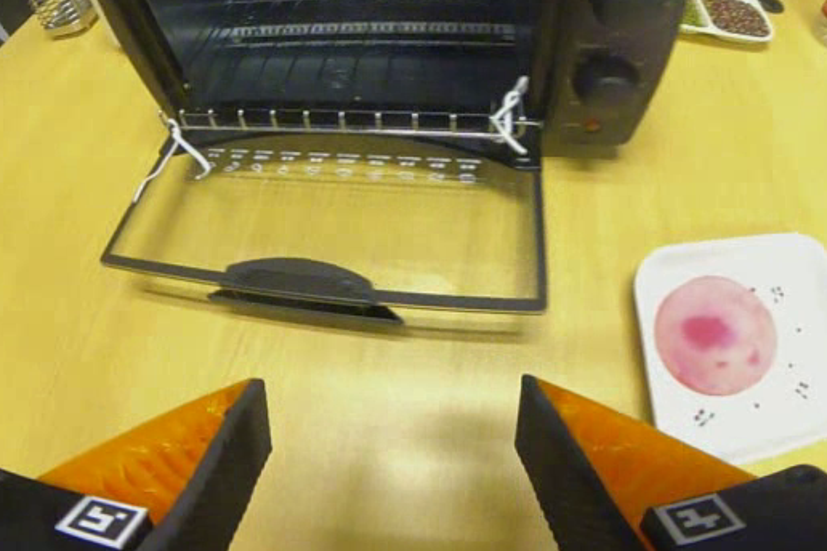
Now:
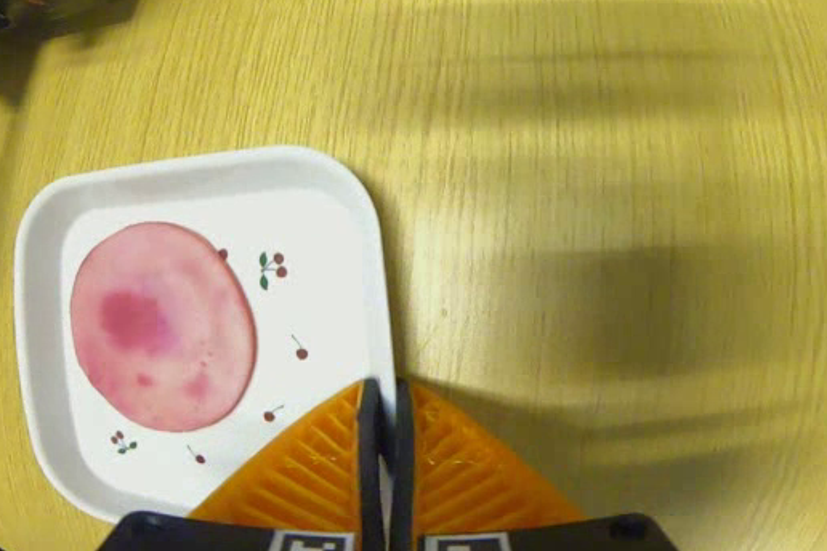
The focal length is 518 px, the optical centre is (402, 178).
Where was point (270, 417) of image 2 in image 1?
hidden
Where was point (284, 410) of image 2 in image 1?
hidden
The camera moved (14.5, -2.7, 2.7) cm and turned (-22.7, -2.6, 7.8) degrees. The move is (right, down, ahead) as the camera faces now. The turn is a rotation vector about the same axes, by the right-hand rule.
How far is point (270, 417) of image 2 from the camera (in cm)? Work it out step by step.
In image 1: hidden, so can't triangulate
Depth ≈ 15.5 cm
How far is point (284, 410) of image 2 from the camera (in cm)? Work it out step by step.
In image 1: hidden, so can't triangulate
Depth ≈ 15.3 cm
